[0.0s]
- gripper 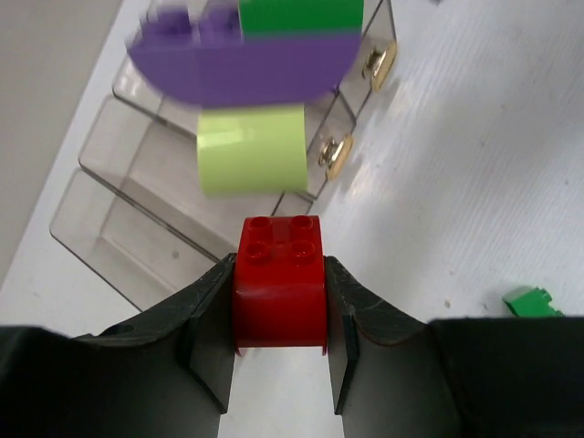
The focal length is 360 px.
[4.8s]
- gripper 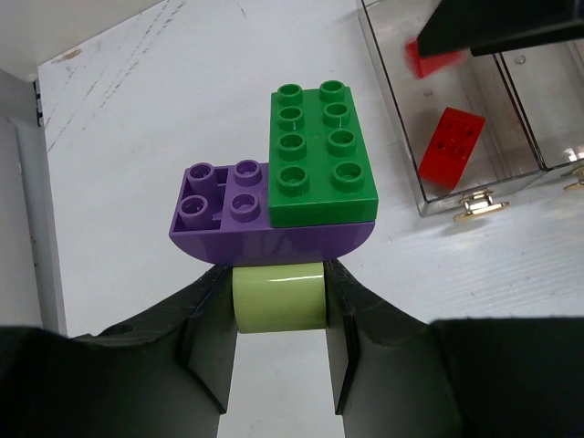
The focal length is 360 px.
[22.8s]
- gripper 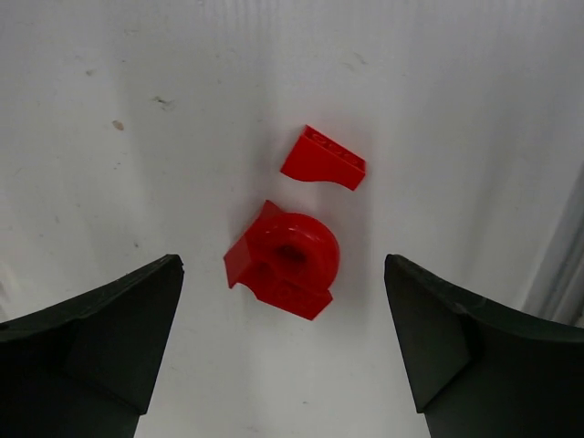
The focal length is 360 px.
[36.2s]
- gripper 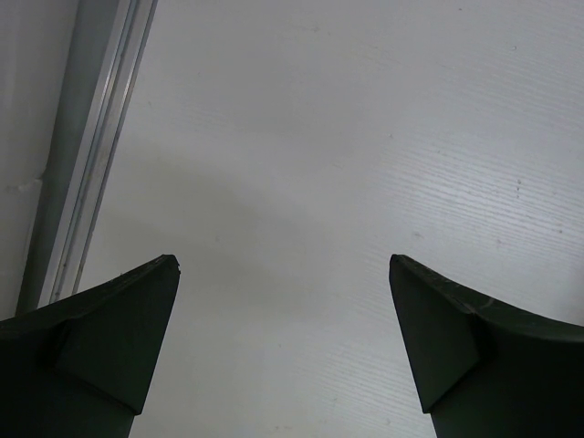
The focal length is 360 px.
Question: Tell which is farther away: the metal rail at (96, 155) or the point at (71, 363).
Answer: The metal rail at (96, 155).

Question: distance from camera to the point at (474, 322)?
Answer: 3.2 inches.

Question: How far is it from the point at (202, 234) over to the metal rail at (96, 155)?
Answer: 5.1 inches.

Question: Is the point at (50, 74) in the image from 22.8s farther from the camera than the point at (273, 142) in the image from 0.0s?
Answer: Yes.

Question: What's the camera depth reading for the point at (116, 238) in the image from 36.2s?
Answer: 11.6 inches.

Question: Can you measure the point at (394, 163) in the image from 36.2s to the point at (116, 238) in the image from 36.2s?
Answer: 9.1 inches.

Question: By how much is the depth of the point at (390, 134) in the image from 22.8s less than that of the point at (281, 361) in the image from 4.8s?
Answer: 6.9 inches.

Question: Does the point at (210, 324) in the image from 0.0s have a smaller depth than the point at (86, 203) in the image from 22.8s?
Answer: Yes.

